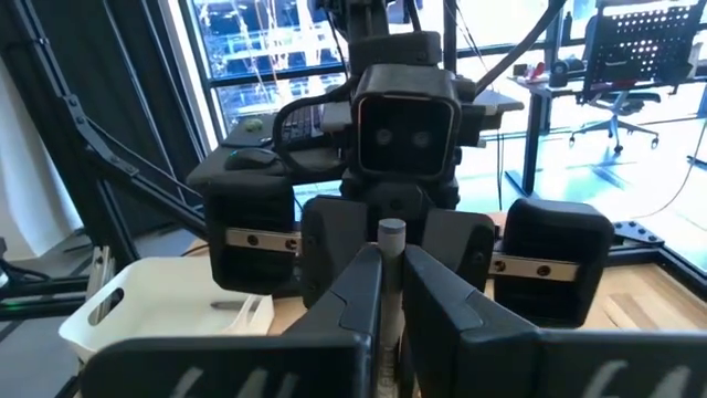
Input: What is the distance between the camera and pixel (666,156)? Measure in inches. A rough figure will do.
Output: 115 inches
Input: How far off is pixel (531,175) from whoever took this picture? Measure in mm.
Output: 2695 millimeters
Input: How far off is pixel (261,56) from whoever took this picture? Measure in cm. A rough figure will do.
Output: 317 centimeters
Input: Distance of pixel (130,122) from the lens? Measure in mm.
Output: 2541 millimeters
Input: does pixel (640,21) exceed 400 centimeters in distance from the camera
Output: nope
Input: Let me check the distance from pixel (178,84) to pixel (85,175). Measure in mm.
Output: 2707 millimeters
